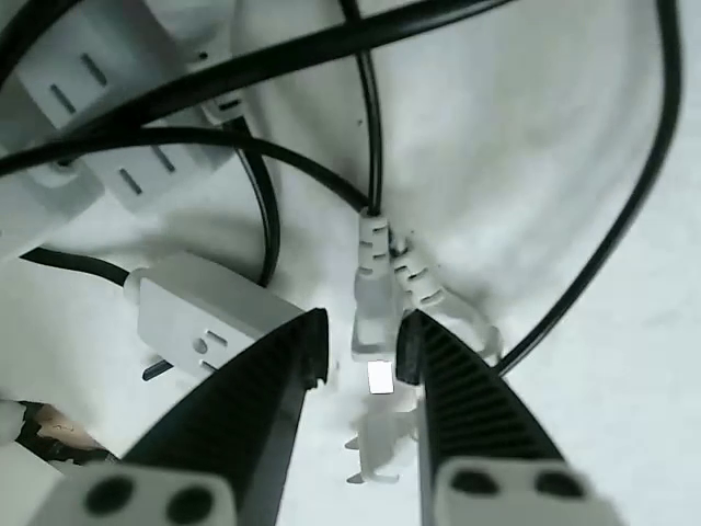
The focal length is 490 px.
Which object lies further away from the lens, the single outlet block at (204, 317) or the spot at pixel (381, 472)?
spot at pixel (381, 472)

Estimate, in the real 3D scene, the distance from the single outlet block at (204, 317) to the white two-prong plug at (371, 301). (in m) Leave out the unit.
0.046

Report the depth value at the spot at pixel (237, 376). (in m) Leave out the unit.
0.103

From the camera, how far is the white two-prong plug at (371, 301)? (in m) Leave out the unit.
0.130

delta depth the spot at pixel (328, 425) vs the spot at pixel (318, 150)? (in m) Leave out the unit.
0.062

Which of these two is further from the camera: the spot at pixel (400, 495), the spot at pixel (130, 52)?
spot at pixel (400, 495)

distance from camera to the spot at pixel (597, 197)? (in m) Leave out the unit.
0.120

